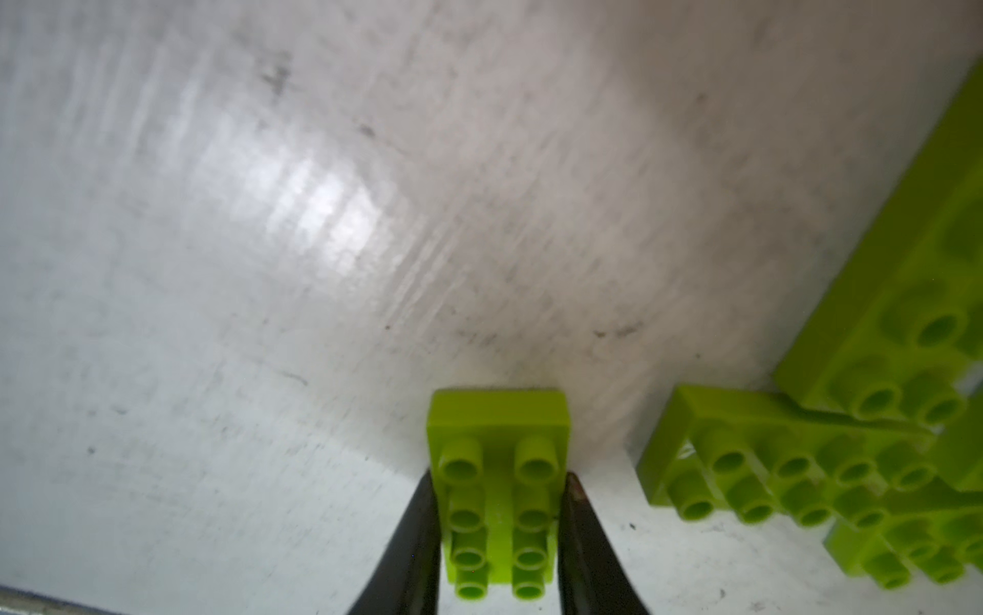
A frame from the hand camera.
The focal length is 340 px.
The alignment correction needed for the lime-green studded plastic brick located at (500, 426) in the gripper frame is 0.1 cm to the right and 3.2 cm up.
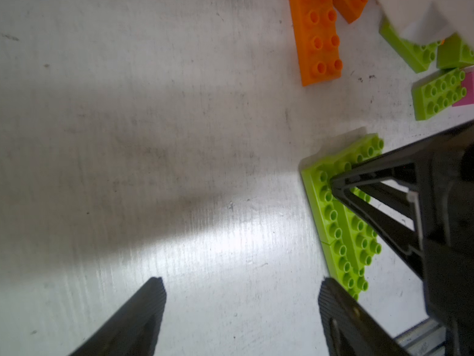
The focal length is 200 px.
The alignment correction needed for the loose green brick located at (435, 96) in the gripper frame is 18.6 cm to the right and 6.1 cm up.
